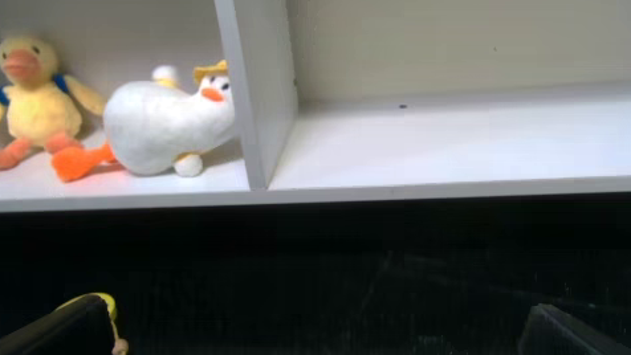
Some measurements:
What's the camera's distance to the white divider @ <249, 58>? Maybe 304 millimetres.
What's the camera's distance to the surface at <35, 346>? Maybe 74 millimetres.
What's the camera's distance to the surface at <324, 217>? Maybe 439 millimetres.
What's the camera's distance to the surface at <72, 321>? Maybe 83 millimetres.
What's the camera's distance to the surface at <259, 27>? Maybe 332 millimetres.
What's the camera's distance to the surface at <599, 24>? Maybe 409 millimetres.
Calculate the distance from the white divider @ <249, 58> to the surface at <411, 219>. Best guess: 219 millimetres.
